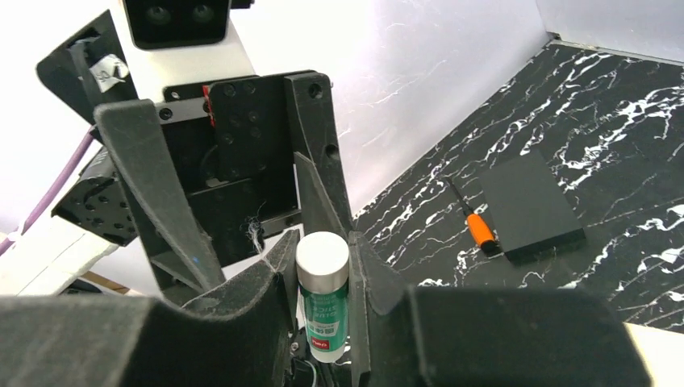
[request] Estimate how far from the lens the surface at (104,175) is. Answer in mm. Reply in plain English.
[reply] Along the camera's viewing axis, the surface at (104,175) is 252 millimetres out.
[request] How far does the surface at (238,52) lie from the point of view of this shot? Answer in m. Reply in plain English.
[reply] The surface at (238,52) sits 0.175 metres from the camera.
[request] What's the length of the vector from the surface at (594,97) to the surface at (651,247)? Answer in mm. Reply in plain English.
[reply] The straight-line distance between the surface at (594,97) and the surface at (651,247) is 280 millimetres.
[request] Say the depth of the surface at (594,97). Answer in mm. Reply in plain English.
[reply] From the viewpoint of this photo, the surface at (594,97) is 567 millimetres away.
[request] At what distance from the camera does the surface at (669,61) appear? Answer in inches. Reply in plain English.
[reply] The surface at (669,61) lies at roughly 20.7 inches from the camera.
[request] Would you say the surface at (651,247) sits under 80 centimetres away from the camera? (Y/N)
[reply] Y
